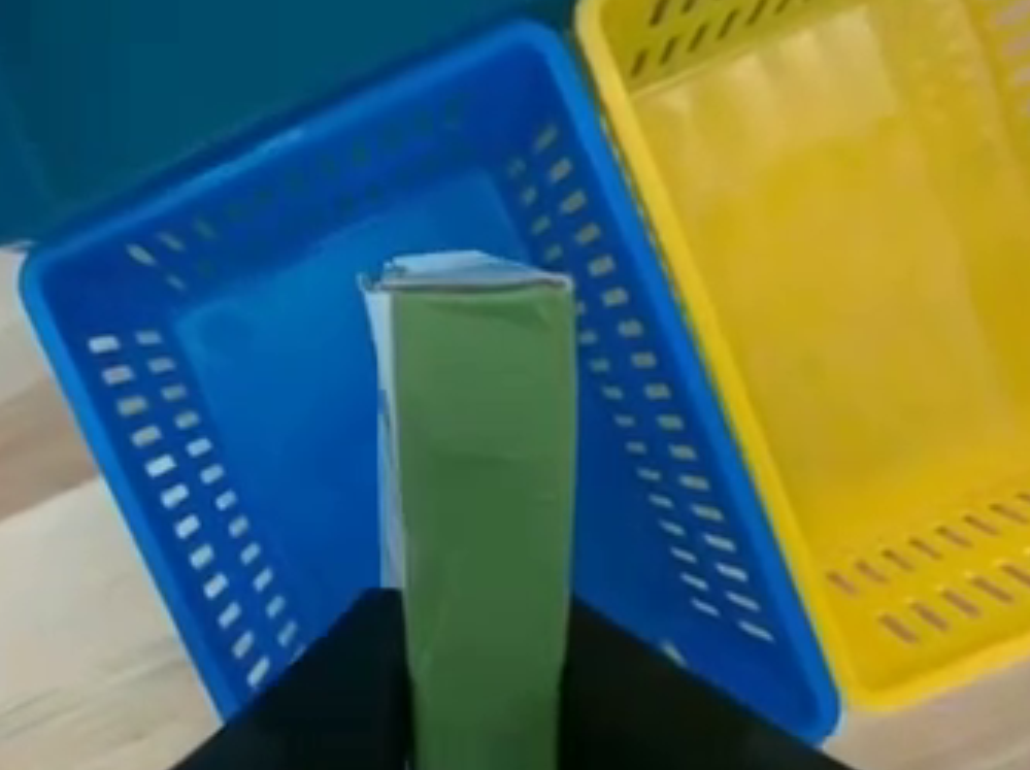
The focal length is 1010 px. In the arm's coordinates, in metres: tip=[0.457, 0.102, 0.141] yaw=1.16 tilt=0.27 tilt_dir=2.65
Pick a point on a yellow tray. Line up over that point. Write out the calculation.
Yellow tray: at (907, 236)
Spot straight below the gripper: (477, 635)
Gap right in the picture ≈ 0.121 m
Gap up in the picture ≈ 0.063 m
Picture right, in the arm's axes = (cos(yaw), sin(yaw)) = (cos(1.16), sin(1.16)) = (0.399, 0.917)
Picture up, in the arm's axes = (-sin(yaw), cos(yaw)) = (-0.917, 0.399)
Move = gap right · picture right + gap up · picture up = 0.121 · (0.399, 0.917) + 0.063 · (-0.917, 0.399) = (-0.009, 0.136) m
Target = tip + move = (0.457, 0.102) + (-0.009, 0.136) = (0.448, 0.238) m
Distance to move = √((-0.009)² + 0.136²) = 0.136 m
Lined up before moving (within 0.02 m)? 0.136 ≥ 0.02, so no
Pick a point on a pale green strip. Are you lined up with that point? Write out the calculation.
Pale green strip: at (477, 561)
Spot straight below the gripper: (477, 635)
Gap right in the picture ≈ -0.003 m
Gap up in the picture ≈ 0.013 m
Picture right, in the arm's axes = (cos(yaw), sin(yaw)) = (cos(1.16), sin(1.16)) = (0.399, 0.917)
Picture up, in the arm's axes = (-sin(yaw), cos(yaw)) = (-0.917, 0.399)
Move = gap right · picture right + gap up · picture up = -0.003 · (0.399, 0.917) + 0.013 · (-0.917, 0.399) = (-0.013, 0.002) m
Target = tip + move = (0.457, 0.102) + (-0.013, 0.002) = (0.444, 0.104) m
Distance to move = √((-0.013)² + 0.002²) = 0.013 m
Lined up (within 0.02 m)? 0.013 < 0.02, so yes
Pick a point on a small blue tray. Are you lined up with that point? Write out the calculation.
Small blue tray: at (199, 357)
Spot straight below the gripper: (477, 635)
Gap right in the picture ≈ -0.054 m
Gap up in the picture ≈ 0.034 m
Picture right, in the arm's axes = (cos(yaw), sin(yaw)) = (cos(1.16), sin(1.16)) = (0.399, 0.917)
Picture up, in the arm's axes = (-sin(yaw), cos(yaw)) = (-0.917, 0.399)
Move = gap right · picture right + gap up · picture up = -0.054 · (0.399, 0.917) + 0.034 · (-0.917, 0.399) = (-0.053, -0.036) m
Target = tip + move = (0.457, 0.102) + (-0.053, -0.036) = (0.404, 0.066) m
Distance to move = √((-0.053)² + (-0.036)²) = 0.064 m
Lined up (within 0.02 m)? 0.064 ≥ 0.02, so no
